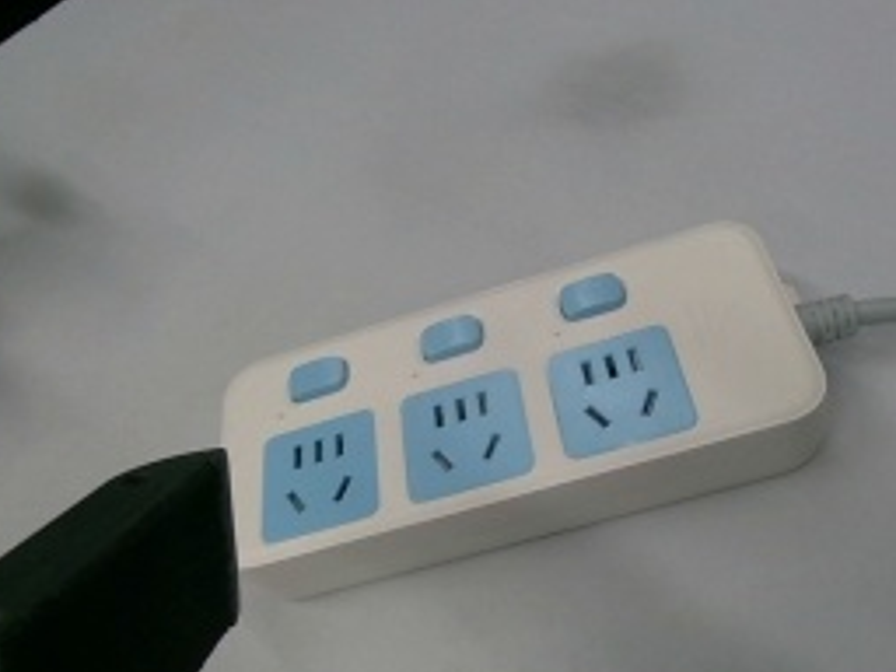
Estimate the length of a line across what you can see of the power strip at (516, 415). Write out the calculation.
Real size: about 7.3 cm
Opposite edges: (484, 294), (548, 531)
Size in the image = sqrt((548 - 484)^2 + (531 - 294)^2) = 245 px
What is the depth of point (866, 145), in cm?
25.6
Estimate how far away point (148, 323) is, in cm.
30.8
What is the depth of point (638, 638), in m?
0.193
